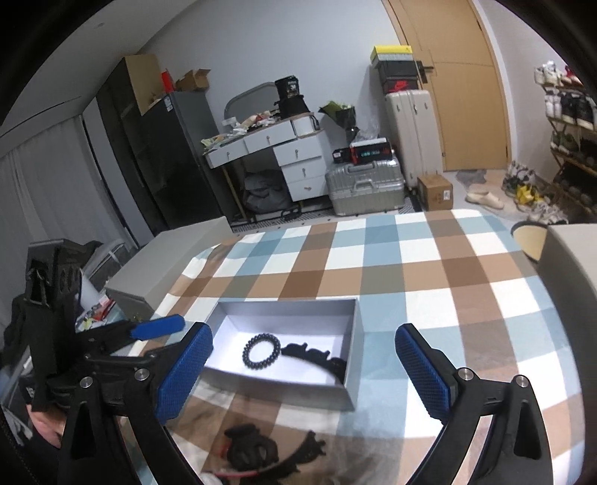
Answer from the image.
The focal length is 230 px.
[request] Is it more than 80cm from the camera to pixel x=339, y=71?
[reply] Yes
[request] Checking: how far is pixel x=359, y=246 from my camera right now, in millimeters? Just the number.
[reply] 405
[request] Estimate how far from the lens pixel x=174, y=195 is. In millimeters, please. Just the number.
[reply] 1982
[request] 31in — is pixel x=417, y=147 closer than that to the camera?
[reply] No
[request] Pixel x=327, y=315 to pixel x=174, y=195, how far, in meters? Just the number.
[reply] 2.299
